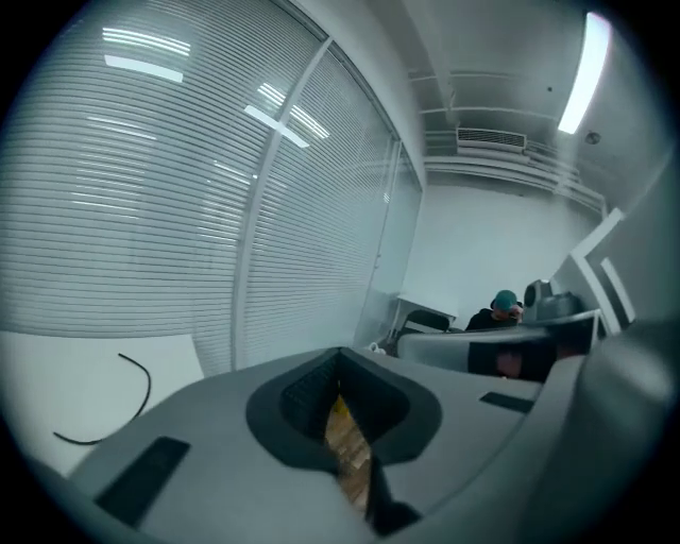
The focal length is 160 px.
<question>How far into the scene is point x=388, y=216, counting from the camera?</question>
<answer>Roughly 132.8 cm.</answer>
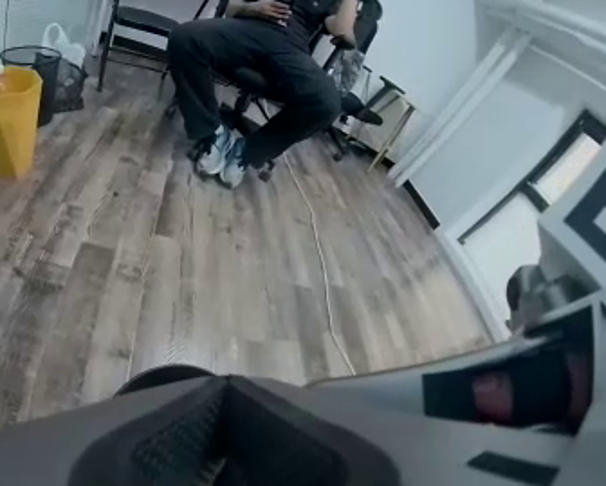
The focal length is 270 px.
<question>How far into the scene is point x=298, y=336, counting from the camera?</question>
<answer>Roughly 81.5 cm.</answer>
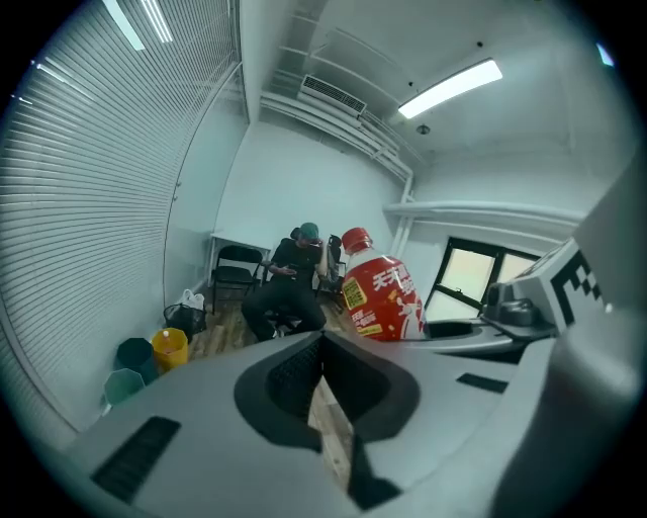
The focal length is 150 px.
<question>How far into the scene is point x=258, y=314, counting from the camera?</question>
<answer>Roughly 98.1 cm.</answer>
